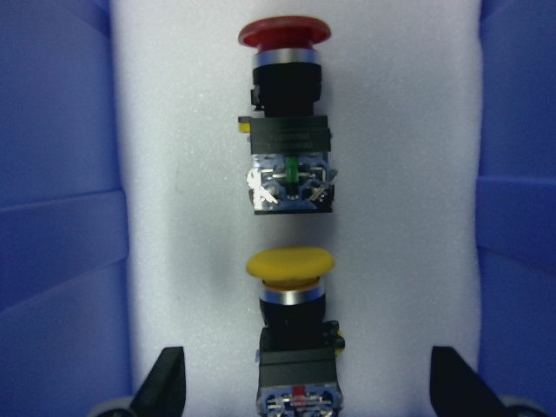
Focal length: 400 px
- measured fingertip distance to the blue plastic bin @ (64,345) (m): 0.093
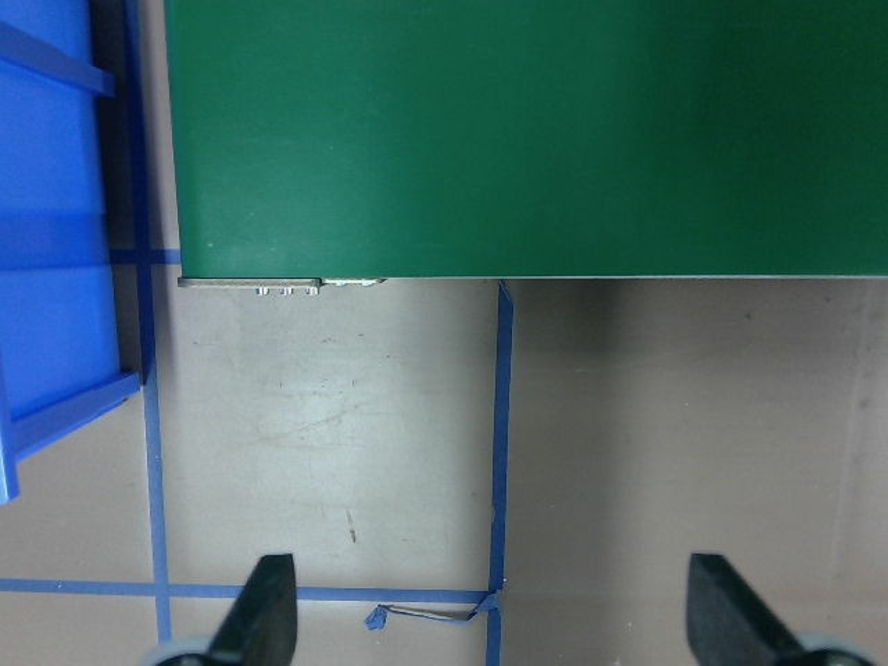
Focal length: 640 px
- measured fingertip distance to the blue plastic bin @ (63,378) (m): 0.311
